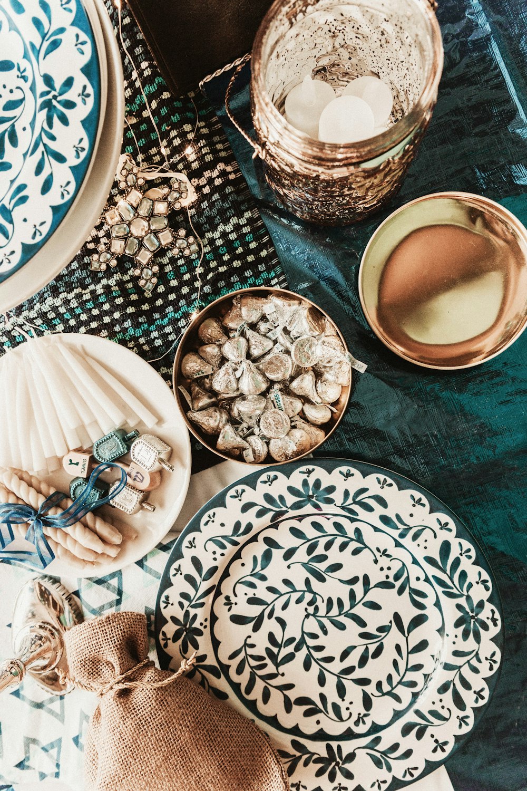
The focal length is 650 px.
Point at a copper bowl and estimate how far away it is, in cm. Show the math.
Pixel: (194, 343)
Edges: (183, 335), (340, 417)
Size in pixels = √((340 - 183)² + (417 - 335)²) = 177 px
Real size ≈ 13.7 cm
Depth = focal length × real size / size in pixels = 650 × 13.7 / 177 = 50.3 cm
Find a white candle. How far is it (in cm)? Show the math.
Pixel: (307, 104)
Edges: (299, 129), (316, 80)
Size in pixels = √((316 - 299)² + (129 - 80)²) = 52 px
Real size ≈ 3.5 cm
Depth = focal length × real size / size in pixels = 650 × 3.5 / 52 = 43.8 cm
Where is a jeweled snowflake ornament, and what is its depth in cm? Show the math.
Pixel: (144, 224)
Edges: (139, 285), (159, 174)
Size in pixels = √((159 - 139)² + (285 - 174)²) = 113 px
Real size ≈ 9.0 cm
Depth = focal length × real size / size in pixels = 650 × 9.0 / 113 = 51.8 cm
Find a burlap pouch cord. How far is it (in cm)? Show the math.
Pixel: (131, 684)
Edges: (61, 683), (191, 668)
Size in pixels = √((191 - 61)² + (683 - 668)²) = 131 px
Real size ≈ 9.6 cm
Depth = focal length × real size / size in pixels = 650 × 9.6 / 131 = 47.6 cm
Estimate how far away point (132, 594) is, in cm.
53.8
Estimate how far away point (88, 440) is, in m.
0.520
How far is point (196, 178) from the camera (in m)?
0.523
